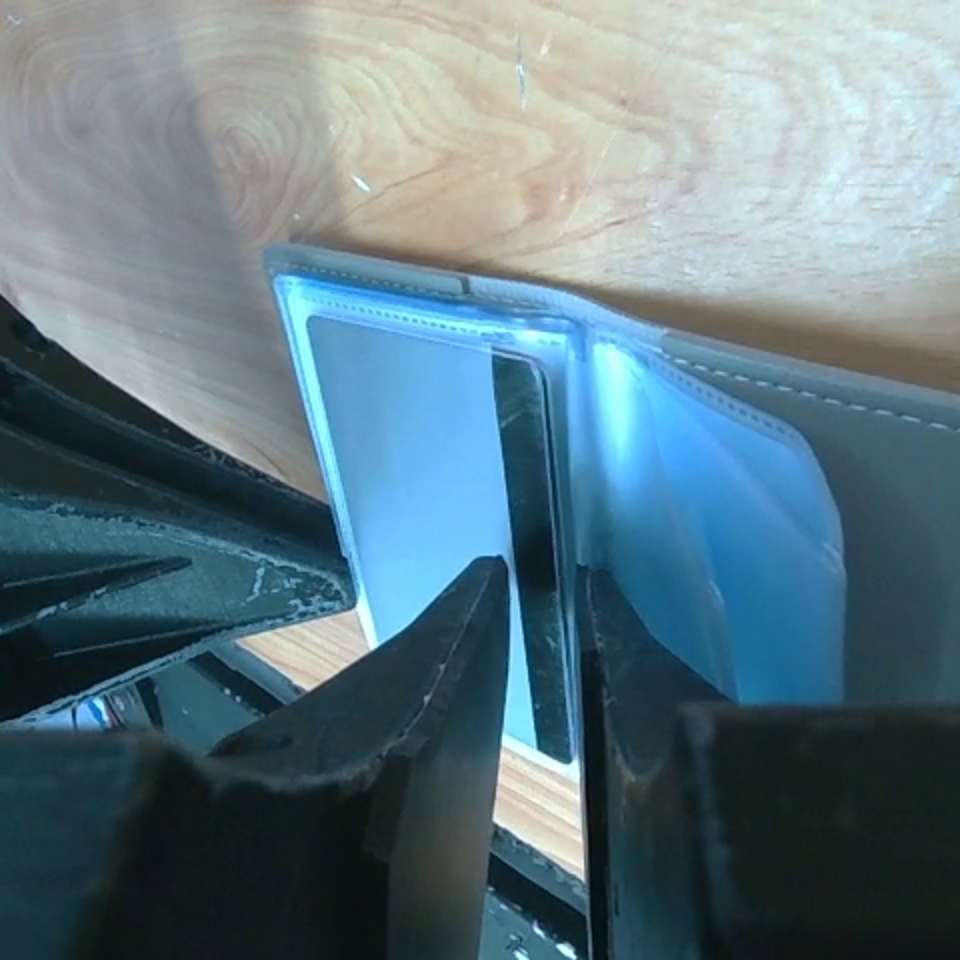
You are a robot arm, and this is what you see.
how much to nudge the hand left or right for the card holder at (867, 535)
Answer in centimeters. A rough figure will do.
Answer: It comes to 4 cm to the right.
